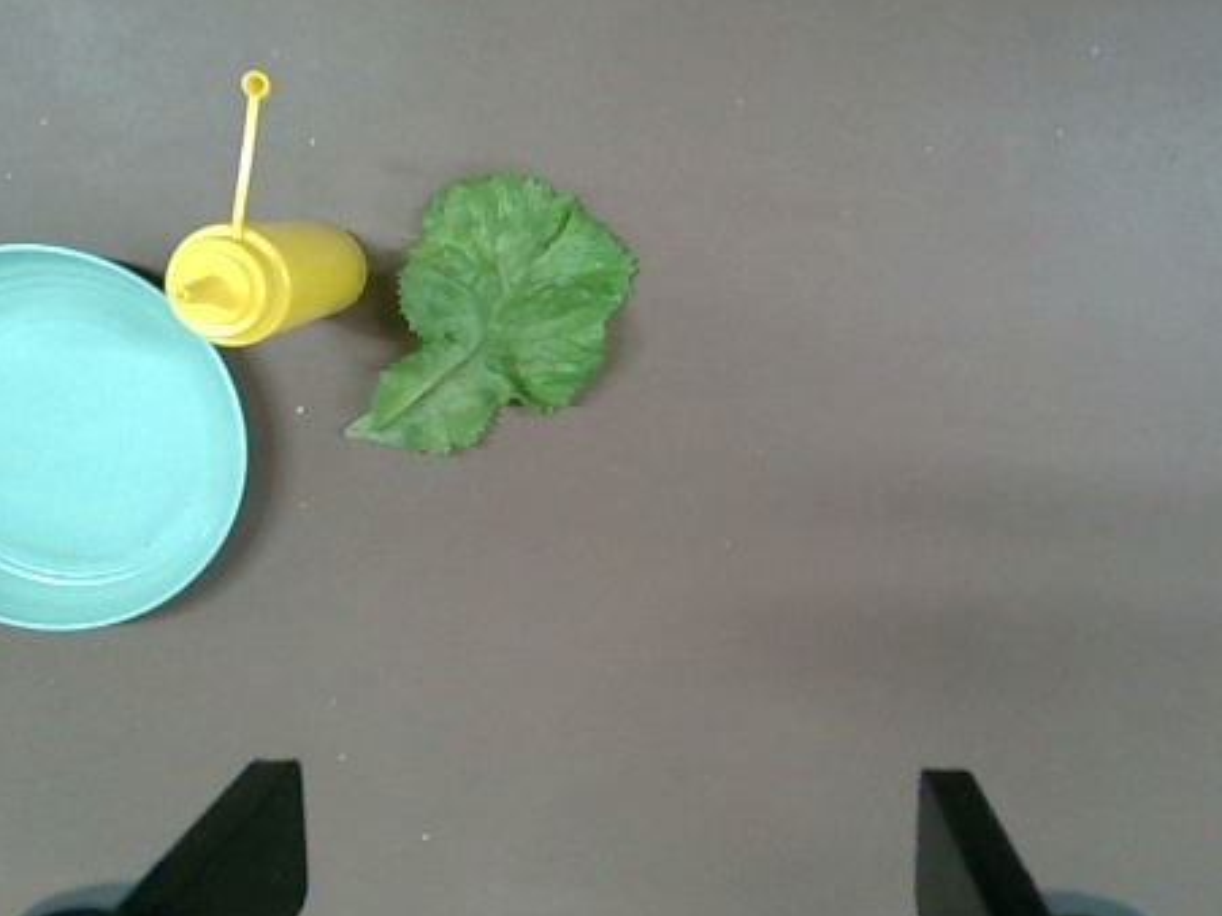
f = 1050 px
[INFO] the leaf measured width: 107 mm.
